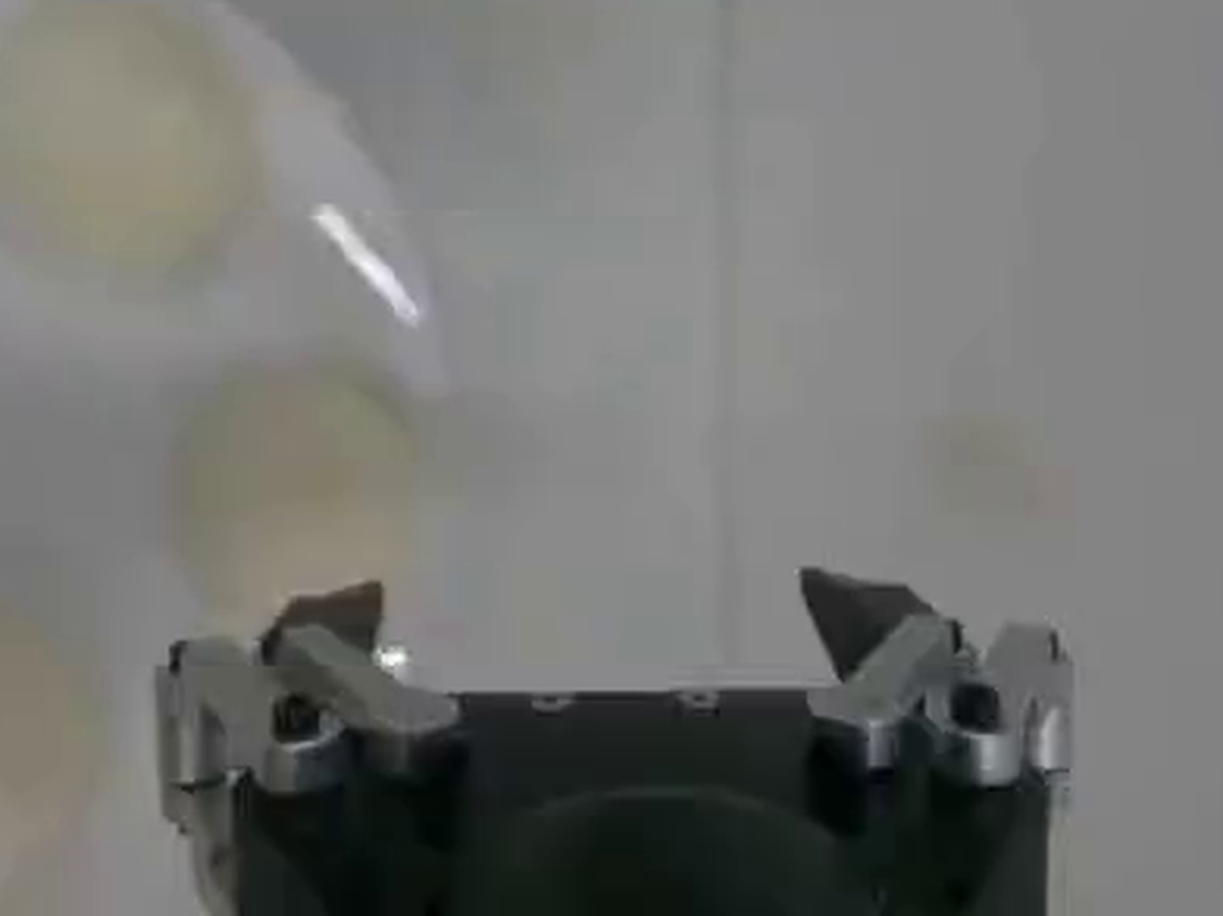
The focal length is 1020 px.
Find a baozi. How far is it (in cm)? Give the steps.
Pixel: (311, 470)
Edges: (176, 538), (415, 430)
Size in pixels = √((415 − 176)² + (538 − 430)²) = 262 px
Real size ≈ 9.1 cm
Distance from the camera = focal length × real size ÷ size in pixels = 1020 × 9.1 ÷ 262 = 35.4 cm
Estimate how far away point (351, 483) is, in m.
0.365
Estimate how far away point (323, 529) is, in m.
0.358
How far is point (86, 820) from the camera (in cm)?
29.1
